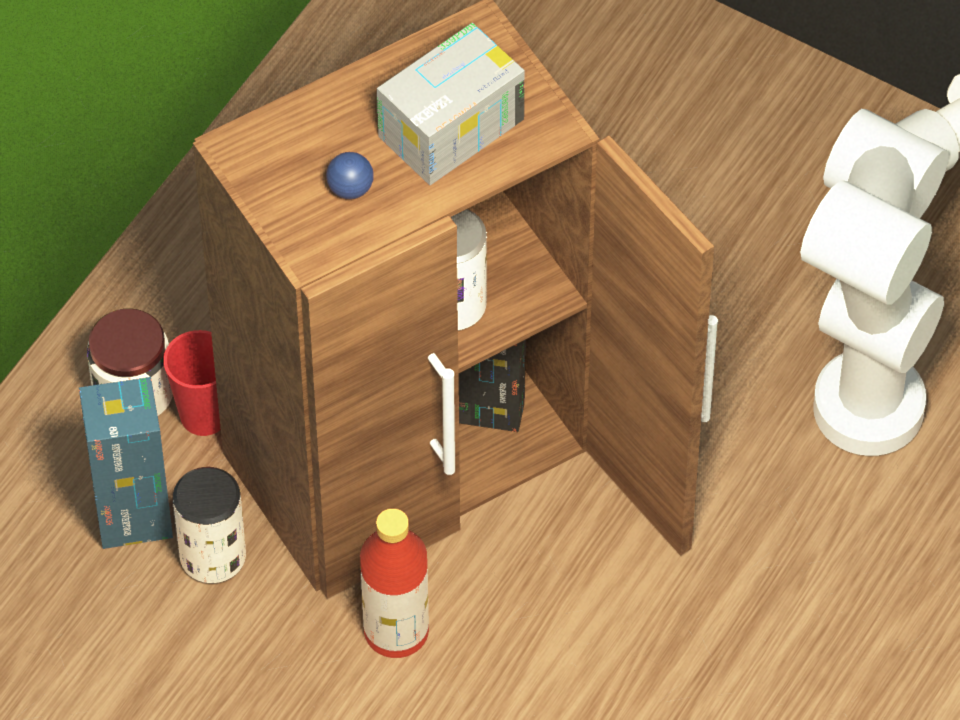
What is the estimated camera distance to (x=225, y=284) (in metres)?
4.107

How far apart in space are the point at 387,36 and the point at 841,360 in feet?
2.114

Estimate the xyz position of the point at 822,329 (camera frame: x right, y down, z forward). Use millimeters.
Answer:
(338, -30, 4310)

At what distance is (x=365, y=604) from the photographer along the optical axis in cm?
424.3

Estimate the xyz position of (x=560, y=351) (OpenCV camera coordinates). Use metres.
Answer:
(0.080, -0.008, 4.341)

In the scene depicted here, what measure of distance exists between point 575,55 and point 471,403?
0.491 metres

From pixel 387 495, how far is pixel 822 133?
0.715m

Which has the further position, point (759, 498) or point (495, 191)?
point (759, 498)

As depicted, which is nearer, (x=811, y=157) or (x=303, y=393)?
(x=303, y=393)

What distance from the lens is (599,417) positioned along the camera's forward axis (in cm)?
434.4

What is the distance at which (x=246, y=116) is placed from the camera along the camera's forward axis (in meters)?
3.996

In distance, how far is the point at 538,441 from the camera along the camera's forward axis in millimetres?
4427

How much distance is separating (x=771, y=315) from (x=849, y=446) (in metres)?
0.184

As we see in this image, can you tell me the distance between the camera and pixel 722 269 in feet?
14.930

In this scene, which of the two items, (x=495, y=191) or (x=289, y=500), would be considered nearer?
(x=495, y=191)

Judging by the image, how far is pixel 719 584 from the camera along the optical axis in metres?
4.343

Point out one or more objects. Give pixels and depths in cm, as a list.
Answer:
- jar (130,351): 437.5 cm
- box (451,103): 390.9 cm

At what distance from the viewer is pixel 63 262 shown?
534.3 centimetres
